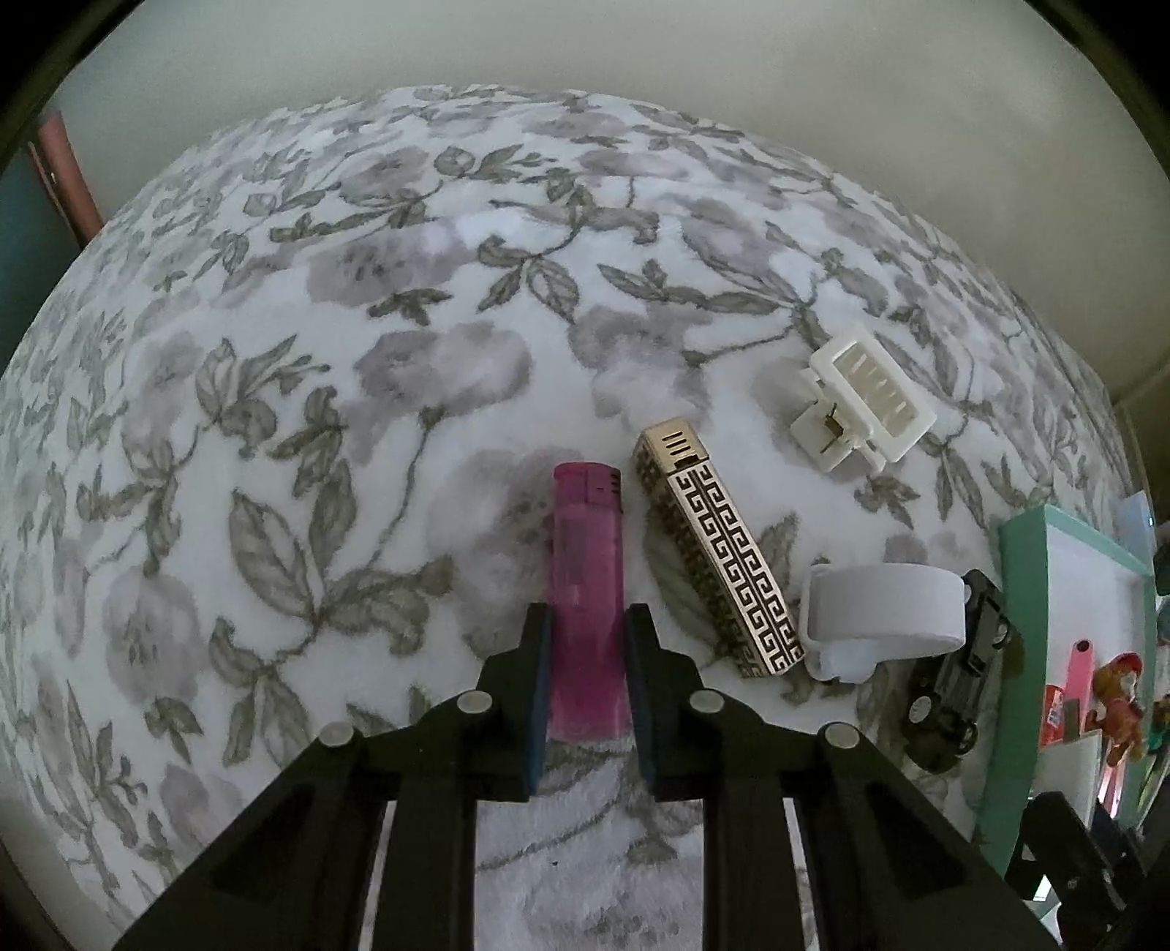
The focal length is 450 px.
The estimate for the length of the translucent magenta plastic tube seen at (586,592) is 7.9 cm.
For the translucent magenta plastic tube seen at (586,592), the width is 2.0 cm.
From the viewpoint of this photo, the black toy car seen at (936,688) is 10.4 cm away.
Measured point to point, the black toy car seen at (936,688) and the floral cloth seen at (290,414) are 24.8 cm apart.
